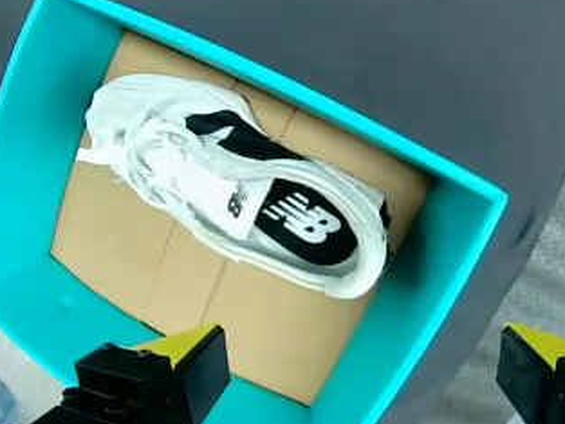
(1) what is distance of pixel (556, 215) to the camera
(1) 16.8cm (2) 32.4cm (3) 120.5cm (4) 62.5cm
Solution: (2)
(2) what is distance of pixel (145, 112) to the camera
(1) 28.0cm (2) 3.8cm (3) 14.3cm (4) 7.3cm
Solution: (1)
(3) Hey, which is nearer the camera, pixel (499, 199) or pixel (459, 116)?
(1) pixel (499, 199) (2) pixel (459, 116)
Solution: (1)
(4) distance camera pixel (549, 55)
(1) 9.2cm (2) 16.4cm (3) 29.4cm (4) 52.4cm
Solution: (3)
